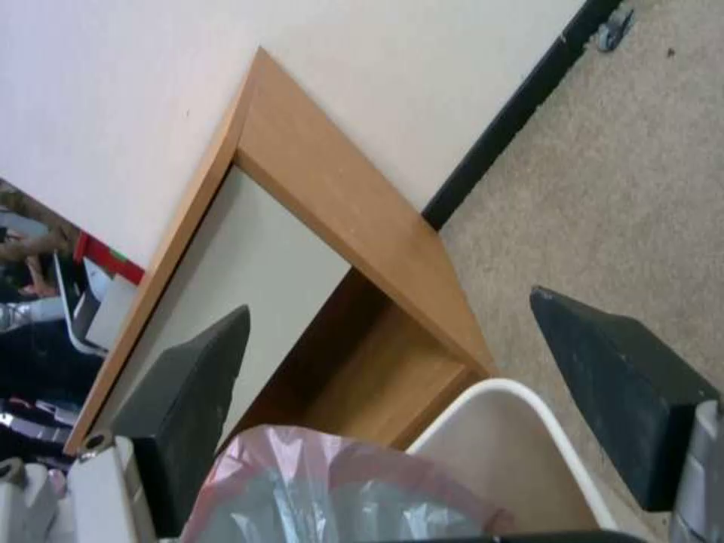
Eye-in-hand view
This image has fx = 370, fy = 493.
Prompt: How far off is the point at (340, 197) from whoever took this picture? [m]
Response: Approximately 0.492 m

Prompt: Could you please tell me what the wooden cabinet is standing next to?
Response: A white wall

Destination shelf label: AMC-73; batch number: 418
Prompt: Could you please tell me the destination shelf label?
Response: The destination shelf label is AMC-73.

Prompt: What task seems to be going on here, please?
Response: Handling a plastic bag at a white bin

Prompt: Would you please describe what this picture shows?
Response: A tilted view from between two dark gripper fingers shows a pinkish translucent plastic bag, a white container, and a wooden cabinet with a pale panel beside a white wall on a speckled beige floor.

